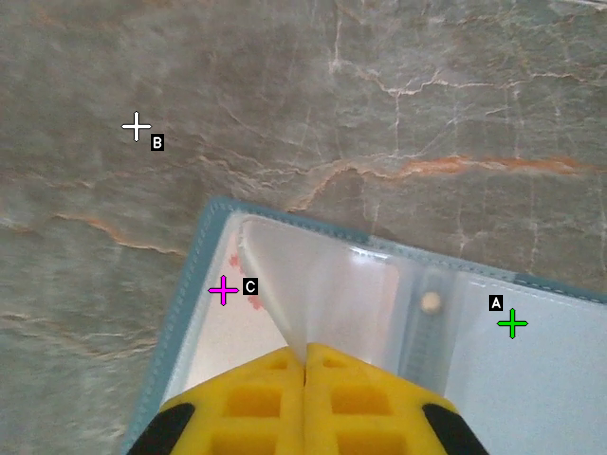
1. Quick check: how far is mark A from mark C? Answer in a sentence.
I'd say 3.5 in.
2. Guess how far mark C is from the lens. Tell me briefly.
Estimated at 4.9 in.
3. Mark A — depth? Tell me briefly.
Roughly 4.0 in from the viewpoint.
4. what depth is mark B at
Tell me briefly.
6.0 in from the camera.
